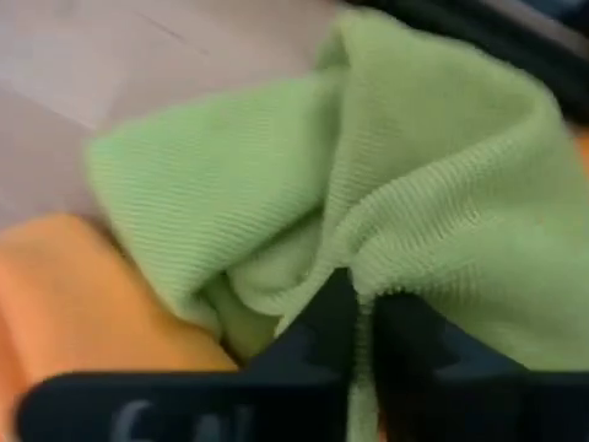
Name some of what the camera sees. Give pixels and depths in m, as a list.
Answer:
- lime-green towel (357, 276): 0.094 m
- orange towels (20, 306): 0.132 m

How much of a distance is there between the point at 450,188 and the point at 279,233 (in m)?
0.068

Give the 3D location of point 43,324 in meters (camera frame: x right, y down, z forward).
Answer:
(-0.077, 0.032, 0.129)

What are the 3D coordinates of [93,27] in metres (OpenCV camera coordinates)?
(-0.086, -0.083, 0.178)

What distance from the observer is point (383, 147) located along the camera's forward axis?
11.6cm

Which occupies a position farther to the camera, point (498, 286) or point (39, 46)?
point (39, 46)

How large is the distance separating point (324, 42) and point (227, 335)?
0.423ft

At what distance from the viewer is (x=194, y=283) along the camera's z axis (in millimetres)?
138

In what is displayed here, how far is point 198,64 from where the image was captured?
0.177 metres

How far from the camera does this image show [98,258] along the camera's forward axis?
0.149 m

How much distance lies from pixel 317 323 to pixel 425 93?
7.9 cm

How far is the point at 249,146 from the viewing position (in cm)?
14.6

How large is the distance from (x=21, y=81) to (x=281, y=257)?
13.8 cm

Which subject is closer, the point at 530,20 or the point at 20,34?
the point at 530,20

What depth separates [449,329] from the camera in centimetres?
7.0

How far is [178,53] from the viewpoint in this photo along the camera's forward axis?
17.7 cm

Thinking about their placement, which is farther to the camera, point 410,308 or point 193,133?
point 193,133

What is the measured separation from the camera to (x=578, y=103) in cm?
15.8
